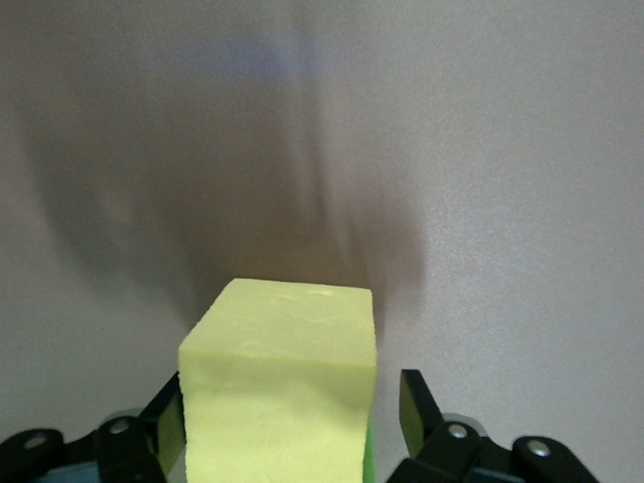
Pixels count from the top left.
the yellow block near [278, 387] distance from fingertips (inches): 1.9
